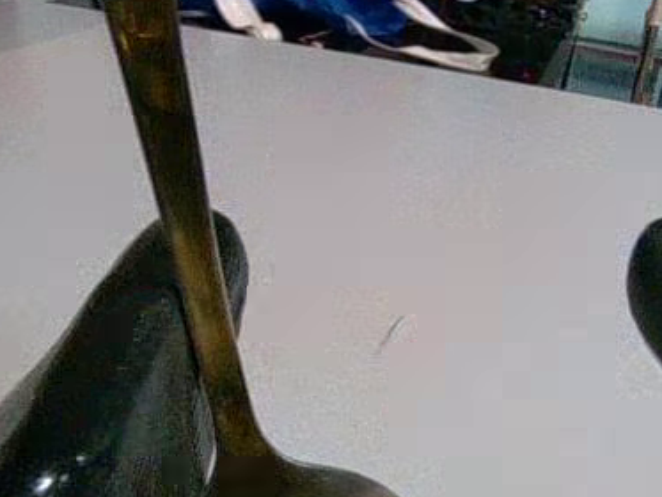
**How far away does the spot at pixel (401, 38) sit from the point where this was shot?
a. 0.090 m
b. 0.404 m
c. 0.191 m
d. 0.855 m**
d

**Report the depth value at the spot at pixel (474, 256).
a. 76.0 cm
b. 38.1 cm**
b

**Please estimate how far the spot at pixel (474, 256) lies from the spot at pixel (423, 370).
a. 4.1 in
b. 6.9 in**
a

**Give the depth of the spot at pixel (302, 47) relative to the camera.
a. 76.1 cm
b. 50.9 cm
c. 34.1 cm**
a

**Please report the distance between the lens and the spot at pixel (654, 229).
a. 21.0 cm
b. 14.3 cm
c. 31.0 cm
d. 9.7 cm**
d

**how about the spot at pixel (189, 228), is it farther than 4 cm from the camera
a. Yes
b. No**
a

